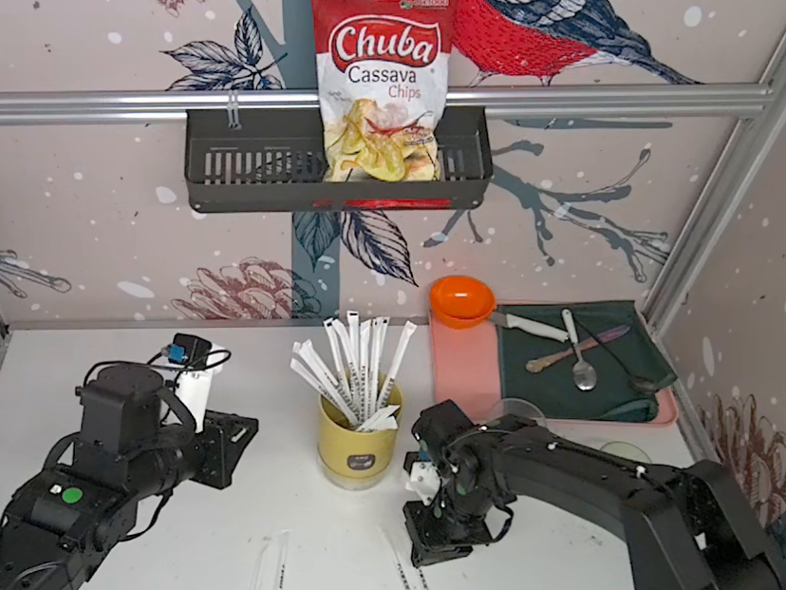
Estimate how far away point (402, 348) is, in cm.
91.7
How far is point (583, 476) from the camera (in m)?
0.593
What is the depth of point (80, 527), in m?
0.525
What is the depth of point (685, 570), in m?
0.501
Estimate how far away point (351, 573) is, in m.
0.928
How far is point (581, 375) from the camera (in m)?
1.149
